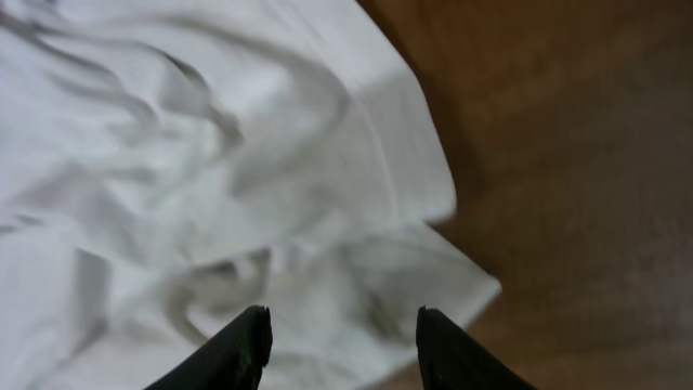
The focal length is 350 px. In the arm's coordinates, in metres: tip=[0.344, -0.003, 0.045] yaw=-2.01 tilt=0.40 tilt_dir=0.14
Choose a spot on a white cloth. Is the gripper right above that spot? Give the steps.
White cloth: pixel (227, 182)
Where the gripper would land: (374, 262)
Gap right in the picture ≈ -0.070 m
Gap up in the picture ≈ 0.032 m
Picture right, in the arm's axes = (cos(yaw), sin(yaw)) = (cos(-2.01), sin(-2.01)) = (-0.425, -0.905)
Picture up, in the arm's axes = (-sin(yaw), cos(yaw)) = (0.905, -0.425)
Move = gap right × picture right + gap up × picture up = -0.070 × (-0.425, -0.905) + 0.032 × (0.905, -0.425) = (0.059, 0.050) m
Goal = tip + move = (0.344, -0.003) + (0.059, 0.050) = (0.403, 0.047) m
Length of the move = √(0.059² + 0.050²) = 0.077 m
Lined up (within 0.02 m)? 0.077 ≥ 0.02, so no
